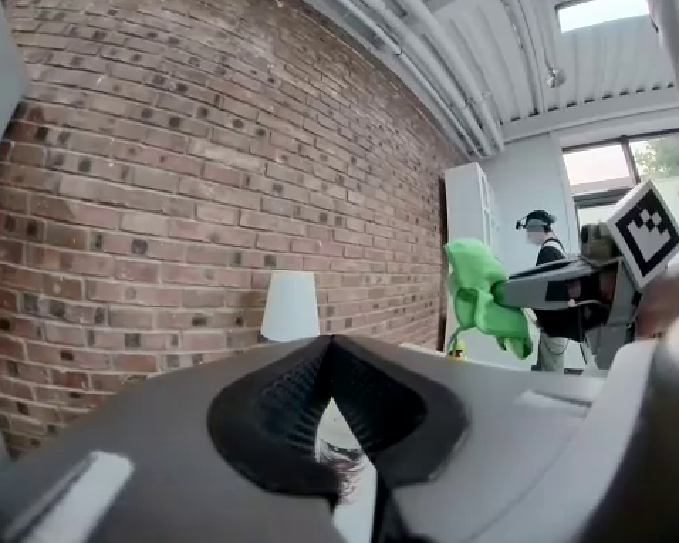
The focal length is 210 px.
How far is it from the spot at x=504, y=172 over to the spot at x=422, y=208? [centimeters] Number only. 198
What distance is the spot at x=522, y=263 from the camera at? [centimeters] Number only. 215
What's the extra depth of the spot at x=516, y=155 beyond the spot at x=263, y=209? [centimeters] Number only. 146
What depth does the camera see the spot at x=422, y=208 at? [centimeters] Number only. 136
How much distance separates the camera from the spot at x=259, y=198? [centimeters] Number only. 61
